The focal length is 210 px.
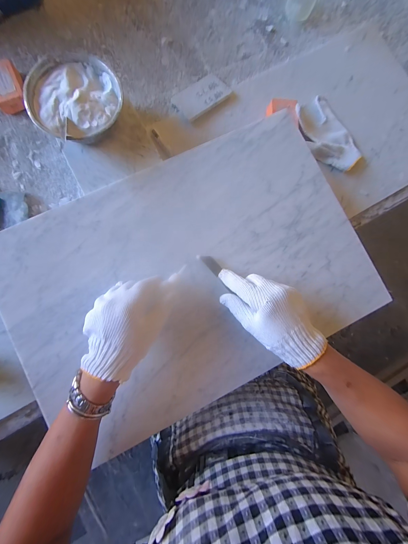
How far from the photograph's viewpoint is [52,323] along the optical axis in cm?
31.9

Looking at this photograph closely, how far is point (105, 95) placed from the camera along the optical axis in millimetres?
323

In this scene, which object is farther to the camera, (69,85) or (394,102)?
(394,102)

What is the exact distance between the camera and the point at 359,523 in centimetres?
19.0

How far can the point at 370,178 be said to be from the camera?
20.30 inches

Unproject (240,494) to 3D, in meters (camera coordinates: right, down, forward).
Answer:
(0.036, 0.234, 0.226)

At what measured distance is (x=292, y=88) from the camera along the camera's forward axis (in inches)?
19.70

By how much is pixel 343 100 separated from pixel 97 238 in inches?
25.41

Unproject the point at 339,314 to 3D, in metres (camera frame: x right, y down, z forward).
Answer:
(0.233, 0.073, 0.383)

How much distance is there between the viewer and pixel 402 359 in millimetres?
1350

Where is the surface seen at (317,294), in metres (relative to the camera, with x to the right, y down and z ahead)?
(0.193, 0.038, 0.379)

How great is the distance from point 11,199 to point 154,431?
20.30 inches

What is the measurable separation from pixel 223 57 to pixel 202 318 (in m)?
0.613

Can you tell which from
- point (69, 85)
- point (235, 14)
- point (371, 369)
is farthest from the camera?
point (371, 369)

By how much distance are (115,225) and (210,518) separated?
37.7 cm

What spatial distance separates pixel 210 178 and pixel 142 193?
123mm

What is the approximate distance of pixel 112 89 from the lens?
1.077 ft

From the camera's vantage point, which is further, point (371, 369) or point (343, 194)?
point (371, 369)

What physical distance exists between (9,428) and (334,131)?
950 mm

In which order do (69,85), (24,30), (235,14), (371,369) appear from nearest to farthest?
1. (69,85)
2. (24,30)
3. (235,14)
4. (371,369)

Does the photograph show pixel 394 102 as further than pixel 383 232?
No

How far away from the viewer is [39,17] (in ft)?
1.436

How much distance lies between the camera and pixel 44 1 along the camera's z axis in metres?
0.438
